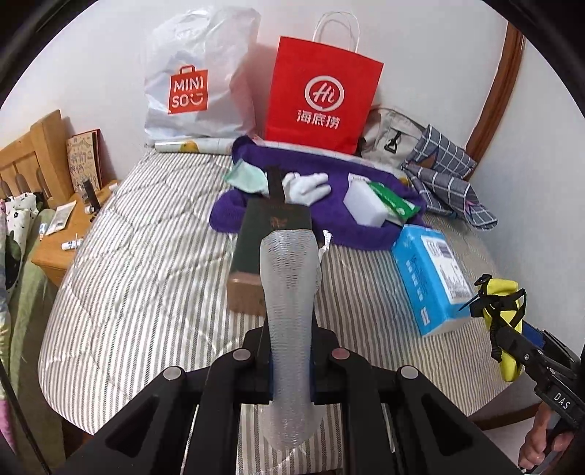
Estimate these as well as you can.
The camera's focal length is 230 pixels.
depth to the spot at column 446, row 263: 26.6 cm.
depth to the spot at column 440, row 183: 39.0 cm.
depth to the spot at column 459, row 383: 21.4 cm.
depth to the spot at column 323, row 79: 36.2 cm.
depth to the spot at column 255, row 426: 16.4 cm.
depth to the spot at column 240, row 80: 34.3 cm.
